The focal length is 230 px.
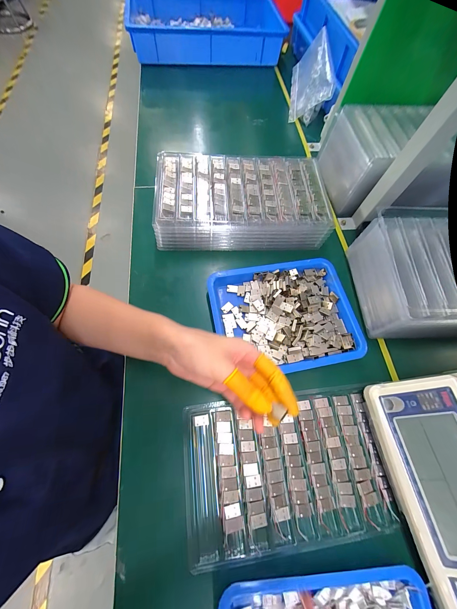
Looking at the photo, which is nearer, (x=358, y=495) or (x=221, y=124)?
(x=358, y=495)

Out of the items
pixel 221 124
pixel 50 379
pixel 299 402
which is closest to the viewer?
pixel 50 379

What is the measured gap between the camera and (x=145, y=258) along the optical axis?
0.413 meters

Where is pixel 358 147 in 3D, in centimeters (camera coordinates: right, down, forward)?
(28.5, -34.6, 51.5)

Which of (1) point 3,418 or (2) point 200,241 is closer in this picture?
(1) point 3,418

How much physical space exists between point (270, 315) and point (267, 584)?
0.977 feet

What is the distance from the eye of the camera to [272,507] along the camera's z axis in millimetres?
276

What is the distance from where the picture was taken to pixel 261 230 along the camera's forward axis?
38.7 cm

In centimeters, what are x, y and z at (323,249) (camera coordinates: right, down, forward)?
(17.7, -10.3, 43.4)

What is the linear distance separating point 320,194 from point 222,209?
17.4cm

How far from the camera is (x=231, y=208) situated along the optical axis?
386mm

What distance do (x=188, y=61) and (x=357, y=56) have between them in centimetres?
50.3

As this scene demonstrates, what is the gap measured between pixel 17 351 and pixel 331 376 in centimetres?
37.8

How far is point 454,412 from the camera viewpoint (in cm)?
26.8

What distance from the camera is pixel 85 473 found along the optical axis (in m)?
0.288

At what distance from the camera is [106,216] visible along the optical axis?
1.599m

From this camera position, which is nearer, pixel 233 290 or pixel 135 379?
pixel 135 379

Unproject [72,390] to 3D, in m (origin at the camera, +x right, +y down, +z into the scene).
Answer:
(-0.180, 0.099, 0.269)

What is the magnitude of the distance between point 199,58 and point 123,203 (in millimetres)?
1153

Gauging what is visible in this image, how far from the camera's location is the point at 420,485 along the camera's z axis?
268mm

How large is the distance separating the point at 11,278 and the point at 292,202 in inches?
15.26

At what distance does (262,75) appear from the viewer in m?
0.731

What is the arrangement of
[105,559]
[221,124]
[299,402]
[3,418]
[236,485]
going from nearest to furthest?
1. [3,418]
2. [236,485]
3. [299,402]
4. [221,124]
5. [105,559]
